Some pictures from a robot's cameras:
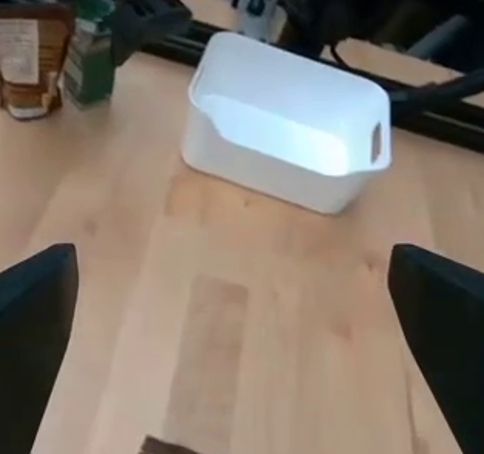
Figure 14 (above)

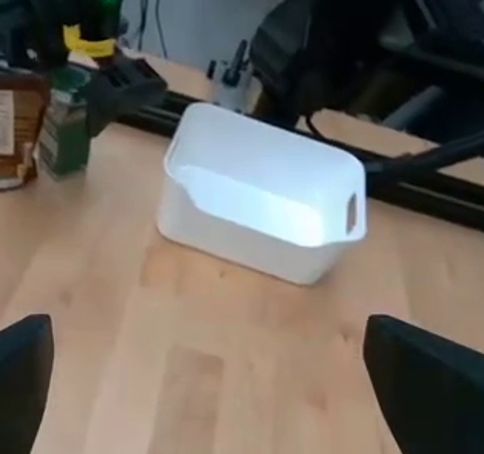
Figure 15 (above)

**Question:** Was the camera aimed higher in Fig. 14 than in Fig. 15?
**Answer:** No

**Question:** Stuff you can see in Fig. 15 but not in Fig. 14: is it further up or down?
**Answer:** Up

